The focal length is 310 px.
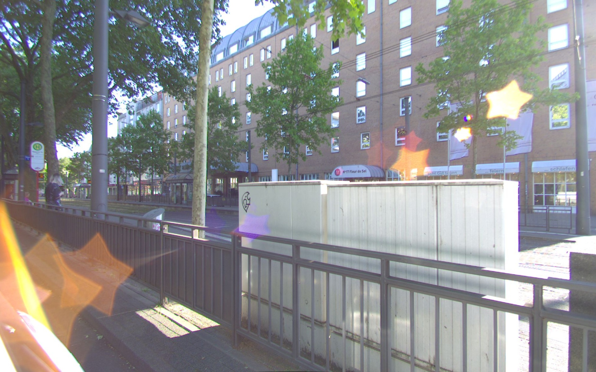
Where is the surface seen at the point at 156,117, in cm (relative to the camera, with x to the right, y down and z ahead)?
(-1765, -840, 3986)

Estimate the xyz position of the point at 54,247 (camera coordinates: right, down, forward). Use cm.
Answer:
(-584, 149, 758)

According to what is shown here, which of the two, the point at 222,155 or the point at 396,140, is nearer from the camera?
the point at 396,140

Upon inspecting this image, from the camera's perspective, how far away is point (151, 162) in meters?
36.8

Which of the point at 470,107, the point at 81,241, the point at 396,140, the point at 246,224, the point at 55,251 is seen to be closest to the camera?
the point at 81,241

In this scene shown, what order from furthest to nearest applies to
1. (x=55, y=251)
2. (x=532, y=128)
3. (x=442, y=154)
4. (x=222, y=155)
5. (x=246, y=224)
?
(x=222, y=155) → (x=442, y=154) → (x=532, y=128) → (x=246, y=224) → (x=55, y=251)

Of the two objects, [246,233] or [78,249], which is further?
[246,233]

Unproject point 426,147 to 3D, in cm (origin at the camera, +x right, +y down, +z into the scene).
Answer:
(1200, -332, 2795)

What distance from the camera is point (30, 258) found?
635 cm

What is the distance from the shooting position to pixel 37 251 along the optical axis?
23.2ft

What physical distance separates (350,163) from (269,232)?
2268 cm

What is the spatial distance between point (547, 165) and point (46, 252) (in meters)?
28.1

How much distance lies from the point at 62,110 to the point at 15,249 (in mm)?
15368

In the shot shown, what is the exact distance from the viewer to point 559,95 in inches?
429

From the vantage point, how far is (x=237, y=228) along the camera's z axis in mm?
13669

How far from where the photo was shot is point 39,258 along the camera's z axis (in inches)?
254

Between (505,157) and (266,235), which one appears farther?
(505,157)

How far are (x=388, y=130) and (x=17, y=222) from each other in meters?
28.1

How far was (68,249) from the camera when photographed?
7355 mm

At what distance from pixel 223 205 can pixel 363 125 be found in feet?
53.8

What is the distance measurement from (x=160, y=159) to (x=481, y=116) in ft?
120

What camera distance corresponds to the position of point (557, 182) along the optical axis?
22.1 meters

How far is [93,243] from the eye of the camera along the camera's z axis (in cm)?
568
